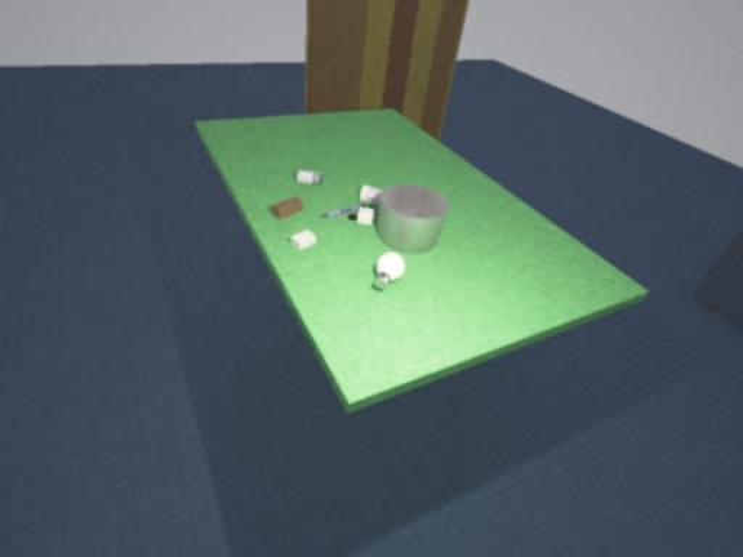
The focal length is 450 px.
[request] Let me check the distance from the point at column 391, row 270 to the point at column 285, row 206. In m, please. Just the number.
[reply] 0.332
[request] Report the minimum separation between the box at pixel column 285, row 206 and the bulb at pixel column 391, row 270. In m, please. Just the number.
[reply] 0.282
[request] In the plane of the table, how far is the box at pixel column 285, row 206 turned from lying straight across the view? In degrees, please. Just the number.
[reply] 48
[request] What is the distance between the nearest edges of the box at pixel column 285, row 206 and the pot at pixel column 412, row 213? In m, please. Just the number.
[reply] 0.192
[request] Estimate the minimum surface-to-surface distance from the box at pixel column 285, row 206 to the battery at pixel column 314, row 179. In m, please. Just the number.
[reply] 0.111
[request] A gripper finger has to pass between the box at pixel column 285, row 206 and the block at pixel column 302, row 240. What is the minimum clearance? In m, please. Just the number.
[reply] 0.095
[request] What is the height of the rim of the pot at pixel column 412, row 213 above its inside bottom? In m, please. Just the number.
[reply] 0.092
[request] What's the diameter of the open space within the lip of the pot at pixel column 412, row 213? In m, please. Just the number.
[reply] 0.152
